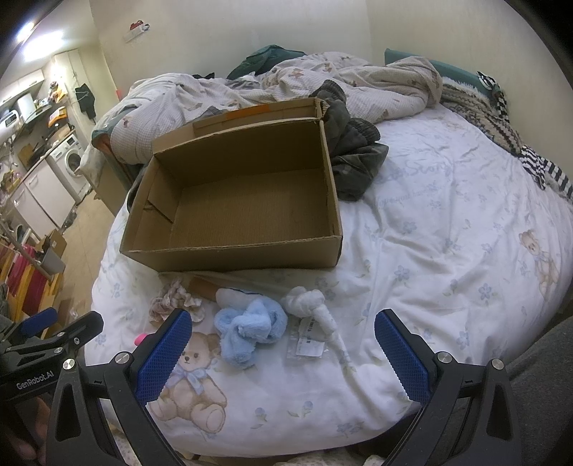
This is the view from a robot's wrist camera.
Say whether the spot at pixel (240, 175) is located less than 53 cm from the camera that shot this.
Yes
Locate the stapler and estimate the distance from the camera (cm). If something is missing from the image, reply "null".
null
